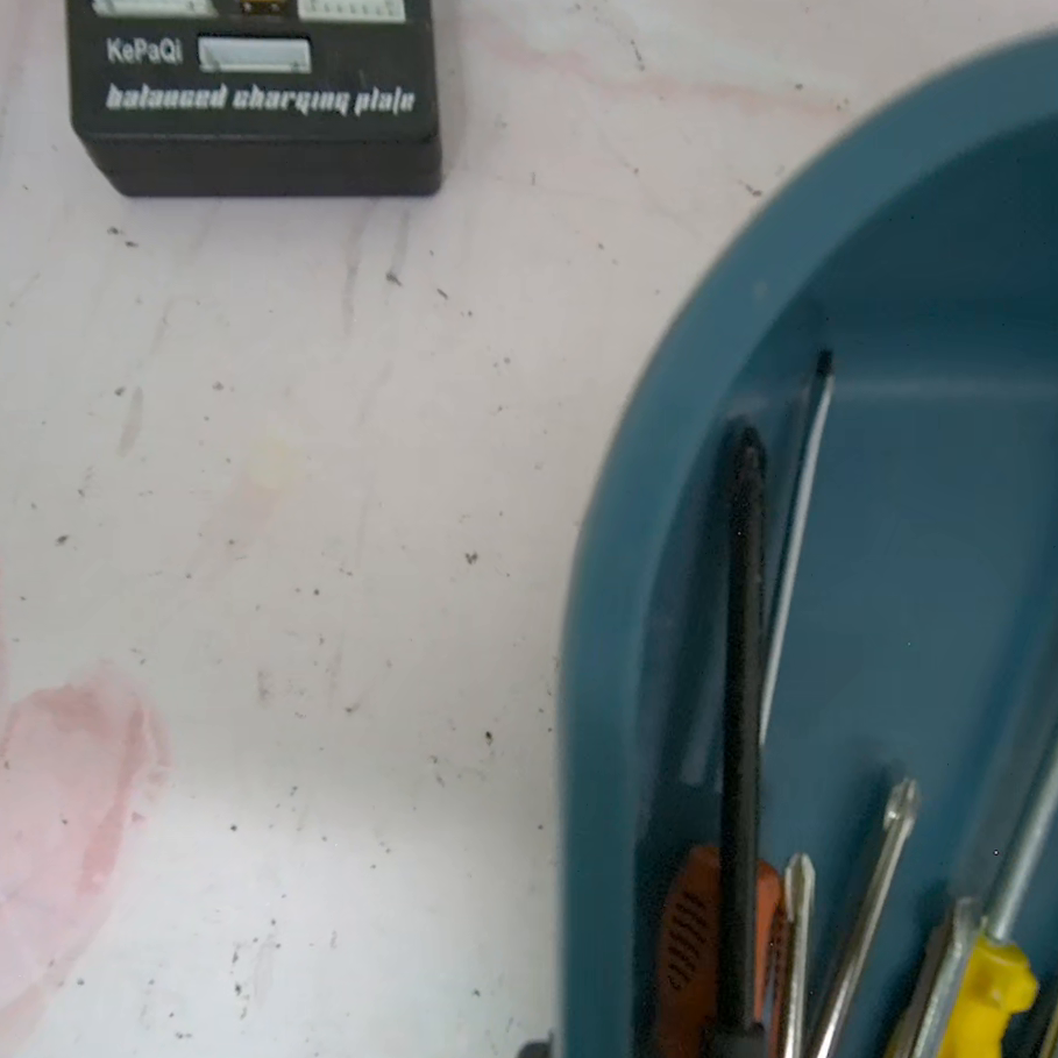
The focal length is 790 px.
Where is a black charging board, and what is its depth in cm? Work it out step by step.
Location: (265, 96)
Endpoints: (70, 79), (437, 79)
Apparent size = 437 - 70 = 367 px
Real size ≈ 6.9 cm
Depth = focal length × real size / apparent size = 790 × 6.9 / 367 = 14.9 cm
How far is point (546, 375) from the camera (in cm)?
17.4
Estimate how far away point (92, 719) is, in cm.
15.7
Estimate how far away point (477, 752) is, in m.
0.166
